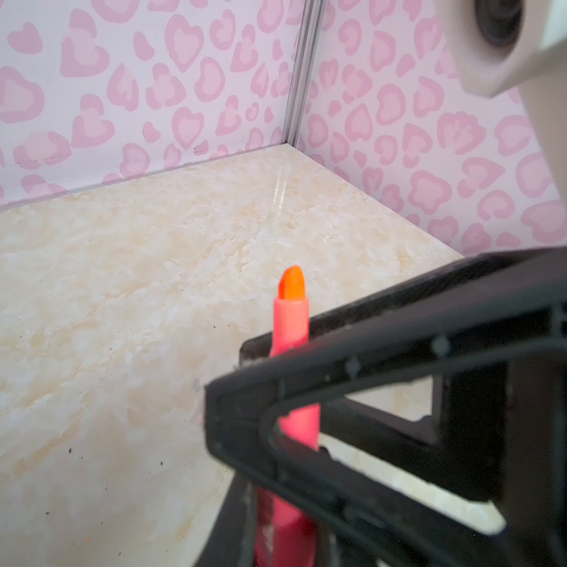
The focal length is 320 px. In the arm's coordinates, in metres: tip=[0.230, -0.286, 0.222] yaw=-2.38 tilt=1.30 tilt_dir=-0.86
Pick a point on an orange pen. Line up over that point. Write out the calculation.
Orange pen: pixel (284, 540)
Spot straight below the gripper: (281, 467)
Gap right in the picture ~ -0.002 m
Gap up in the picture ~ -0.020 m
Picture right, in the arm's axes = (cos(yaw), sin(yaw)) = (cos(-2.38), sin(-2.38)) = (-0.724, -0.690)
Picture up, in the arm's axes = (-sin(yaw), cos(yaw)) = (0.690, -0.724)
Move = gap right * picture right + gap up * picture up = -0.002 * (-0.724, -0.690) + (-0.020) * (0.690, -0.724) = (-0.012, 0.016) m
New position = tip + move = (0.230, -0.286) + (-0.012, 0.016) = (0.218, -0.270) m
Length of the move = sqrt((-0.012)**2 + 0.016**2) = 0.02000 m
Already lined up (within 0.02 m)? 0.02000 >= 0.02, so no
